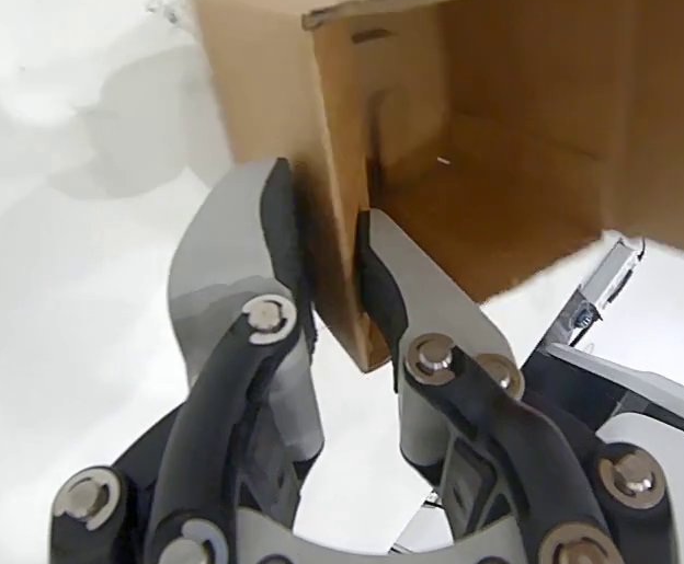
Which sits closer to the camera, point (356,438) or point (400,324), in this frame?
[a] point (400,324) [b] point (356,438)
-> [a]
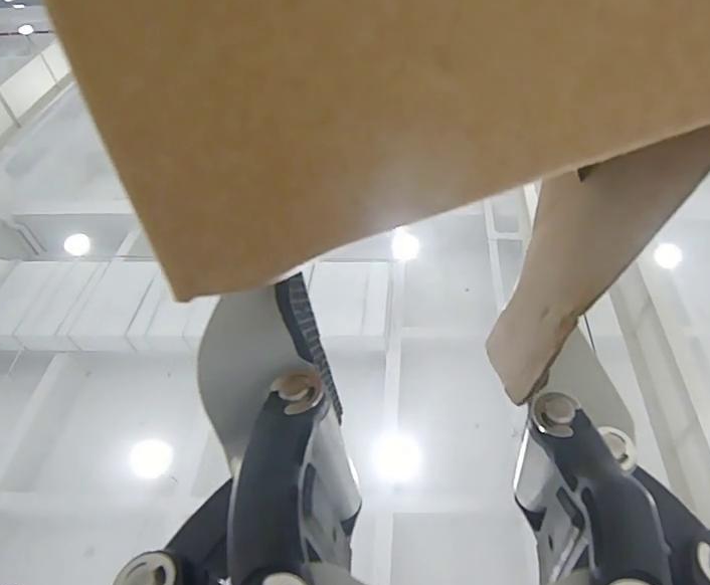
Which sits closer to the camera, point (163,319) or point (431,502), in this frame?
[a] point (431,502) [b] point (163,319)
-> [a]
